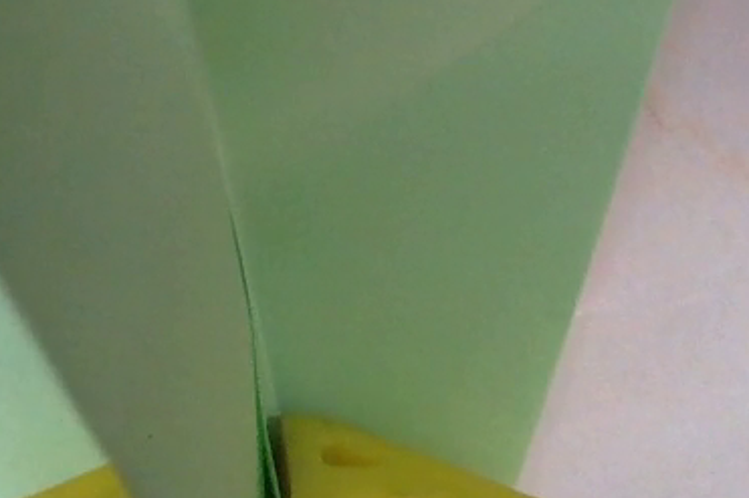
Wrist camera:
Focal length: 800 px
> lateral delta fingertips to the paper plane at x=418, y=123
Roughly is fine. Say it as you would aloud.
sixteen millimetres right
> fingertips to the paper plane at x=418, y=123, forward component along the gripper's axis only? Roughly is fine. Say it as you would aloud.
ten millimetres
